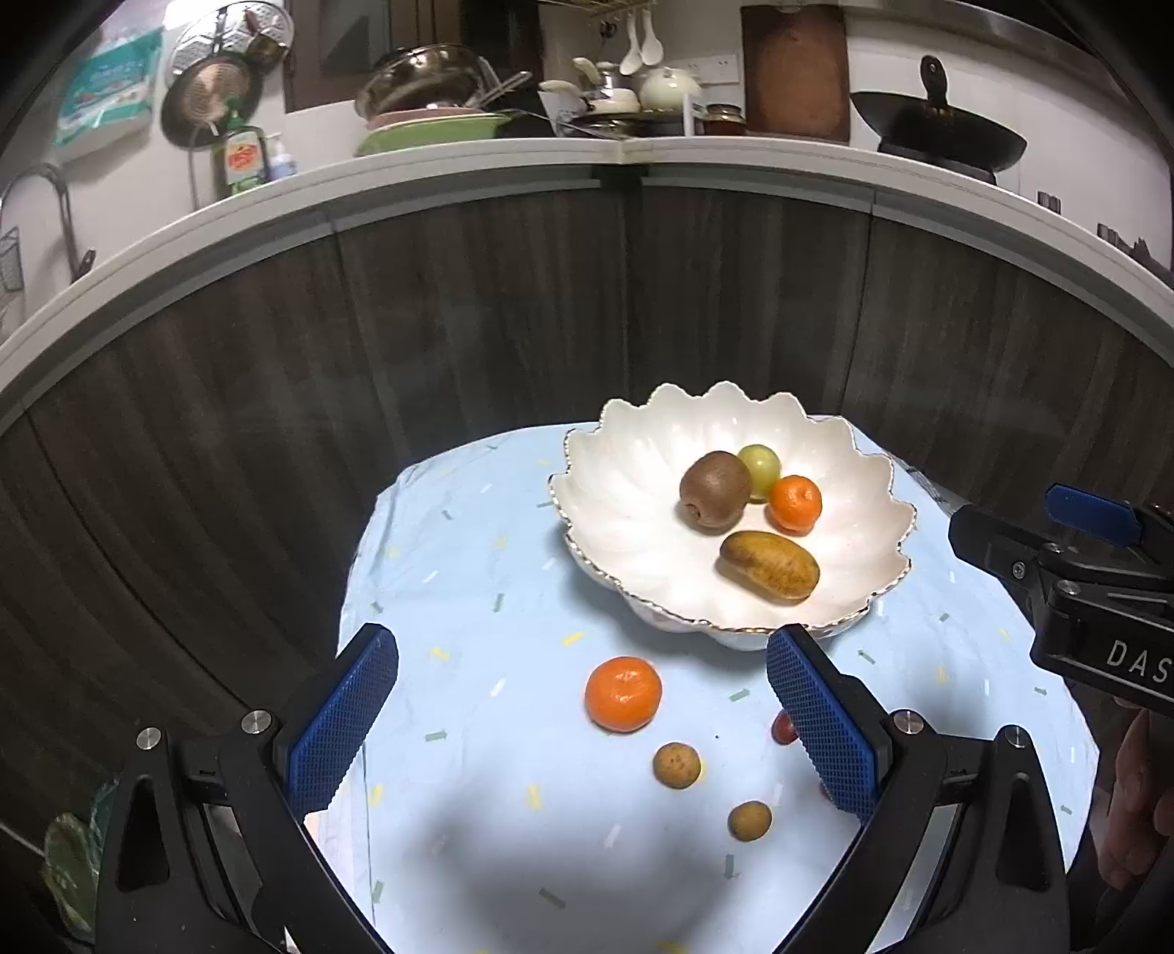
(1) From the kiwi at pixel (715,488), in which camera directions and by how much does the small orange at pixel (621,697) lie? Left/right, up/down, forward/back please. Measure in centimetres.
Solution: Left: 8cm / down: 12cm / back: 10cm
(2) If a person carried the small orange at pixel (621,697) to the white scalloped bowl at pixel (613,494), would they be moving it farther from the camera or closer to the camera?
Solution: Farther
(3) Is the kiwi narrower than a width of 4cm? Yes or no?
Solution: No
(4) If the gripper picked up the small orange at pixel (621,697), would it bring it closer to the camera or farther from the camera to place it at the green fruit at pixel (764,465)?
Solution: Farther
